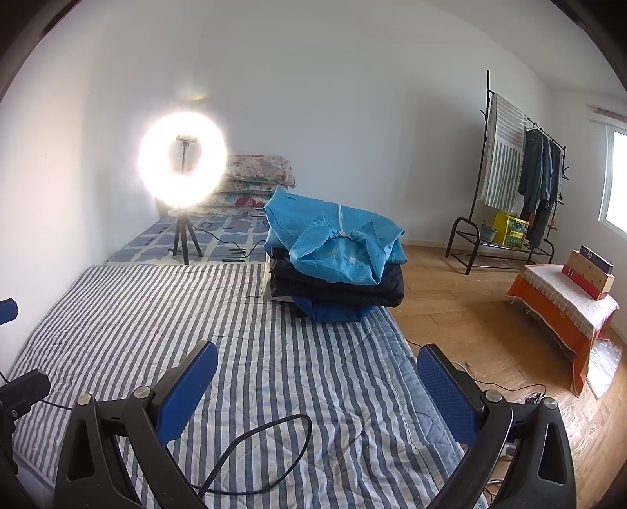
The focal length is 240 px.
spatial distance point (457, 223) to point (272, 410) (cm) ... 195.0
depth reading for point (457, 223) (cm) ... 170.6
point (298, 129) rearward offset from point (272, 410) (cm) ... 115.9
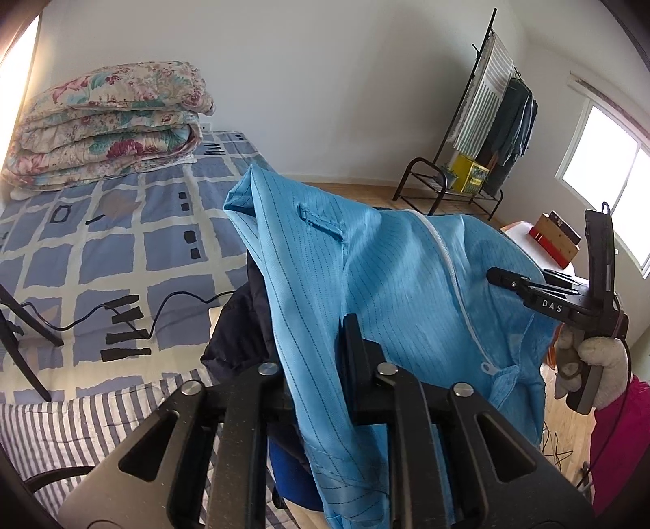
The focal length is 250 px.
spatial distance point (187, 97) to point (395, 141) (cm) ... 150.2
depth reading for point (142, 125) (cm) ... 46.0
point (228, 85) rearward offset from point (144, 132) (cm) ... 39.2
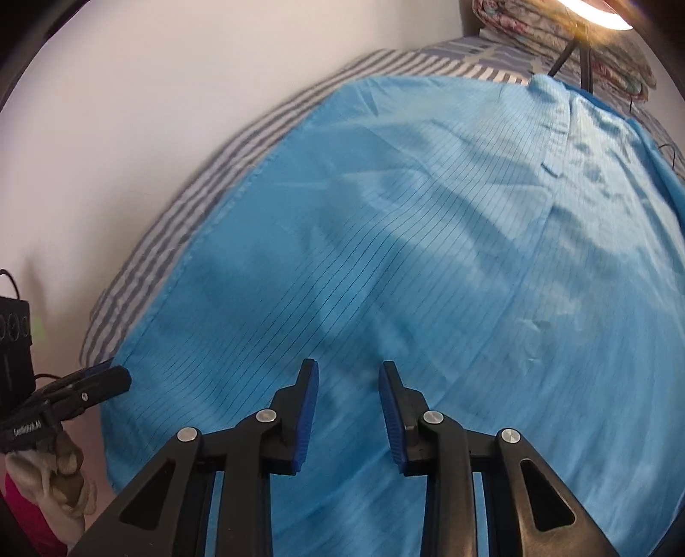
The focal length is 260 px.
spatial distance point (549, 315) to point (179, 319) (cm) ... 24.4
depth reading for point (220, 426) (cm) ... 13.5
point (311, 109) rearward offset from point (552, 346) (cm) ... 17.2
